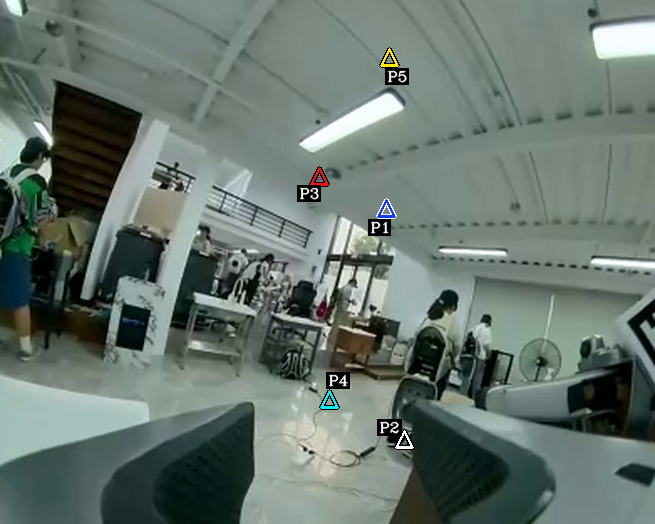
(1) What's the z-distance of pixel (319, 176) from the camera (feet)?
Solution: ~12.3 ft
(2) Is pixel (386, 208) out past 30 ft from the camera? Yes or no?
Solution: no
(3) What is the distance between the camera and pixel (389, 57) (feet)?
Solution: ~5.1 ft
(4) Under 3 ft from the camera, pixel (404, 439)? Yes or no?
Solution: no
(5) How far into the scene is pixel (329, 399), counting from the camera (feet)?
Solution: ~8.8 ft
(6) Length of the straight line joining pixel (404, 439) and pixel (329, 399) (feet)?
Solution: ~3.5 ft
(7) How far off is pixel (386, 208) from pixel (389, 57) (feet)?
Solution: ~8.8 ft
